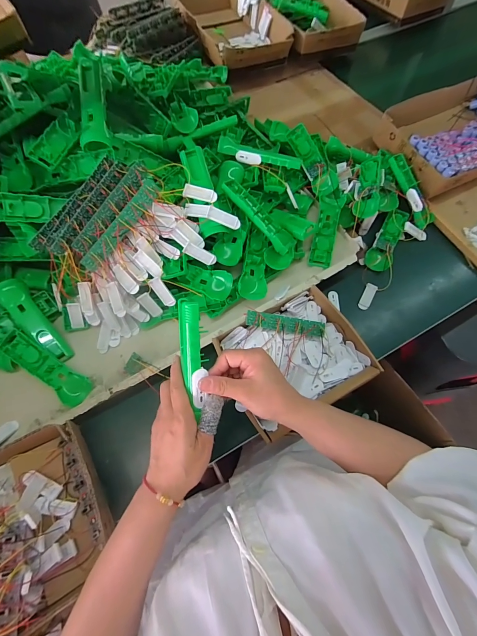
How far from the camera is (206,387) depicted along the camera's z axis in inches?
12.91

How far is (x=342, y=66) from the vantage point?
0.86m

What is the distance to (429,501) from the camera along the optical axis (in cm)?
24.8

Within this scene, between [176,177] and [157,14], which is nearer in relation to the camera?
[176,177]

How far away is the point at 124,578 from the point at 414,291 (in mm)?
615

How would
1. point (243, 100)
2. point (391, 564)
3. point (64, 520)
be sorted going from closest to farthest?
point (391, 564)
point (64, 520)
point (243, 100)

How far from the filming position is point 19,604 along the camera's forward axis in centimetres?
31.7

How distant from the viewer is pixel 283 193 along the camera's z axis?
0.58 meters

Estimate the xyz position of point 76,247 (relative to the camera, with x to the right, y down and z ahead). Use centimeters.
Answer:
(-25.2, -10.9, 46.3)

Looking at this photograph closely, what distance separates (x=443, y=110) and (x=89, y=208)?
2.549 feet

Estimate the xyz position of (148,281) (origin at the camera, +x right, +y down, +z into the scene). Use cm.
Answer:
(-14.5, -5.9, 48.2)

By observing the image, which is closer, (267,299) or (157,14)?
(267,299)

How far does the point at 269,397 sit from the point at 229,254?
282 mm

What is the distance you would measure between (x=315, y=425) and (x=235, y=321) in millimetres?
230

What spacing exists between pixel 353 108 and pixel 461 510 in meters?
0.83

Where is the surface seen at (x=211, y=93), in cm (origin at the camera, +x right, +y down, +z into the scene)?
(-6.0, -50.5, 67.0)

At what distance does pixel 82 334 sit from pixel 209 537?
39.1cm

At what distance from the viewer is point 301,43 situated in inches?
29.55

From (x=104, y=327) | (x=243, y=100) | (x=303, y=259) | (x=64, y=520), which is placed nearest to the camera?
(x=64, y=520)

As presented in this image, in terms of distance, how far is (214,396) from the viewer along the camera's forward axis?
1.099 ft

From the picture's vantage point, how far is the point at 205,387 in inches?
12.91

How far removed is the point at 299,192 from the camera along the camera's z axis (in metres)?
0.61

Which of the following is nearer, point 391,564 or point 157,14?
point 391,564
